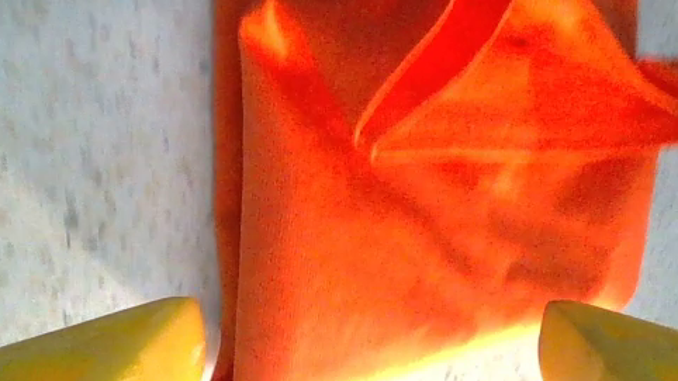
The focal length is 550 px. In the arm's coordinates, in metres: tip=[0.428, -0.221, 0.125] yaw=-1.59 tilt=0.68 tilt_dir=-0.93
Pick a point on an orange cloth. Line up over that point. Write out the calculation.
Orange cloth: pixel (442, 132)
Going straight down, the gripper lands at: (199, 207)
Offset right in the image ≈ 0.080 m
Offset up in the image ≈ 0.025 m
Image right, in the arm's axes = (cos(yaw), sin(yaw)) = (cos(-1.59), sin(-1.59)) = (-0.019, -1.000)
Image up, in the arm's axes = (-sin(yaw), cos(yaw)) = (1.000, -0.019)
Move = offset right × image right + offset up × image up = 0.080 × (-0.019, -1.000) + 0.025 × (1.000, -0.019) = (0.023, -0.080) m
New position = tip + move = (0.428, -0.221) + (0.023, -0.080) = (0.451, -0.301) m
Length of the move = √(0.023² + (-0.080)²) = 0.083 m
Lined up to begin with (within 0.02 m)? 0.083 ≥ 0.02, so no
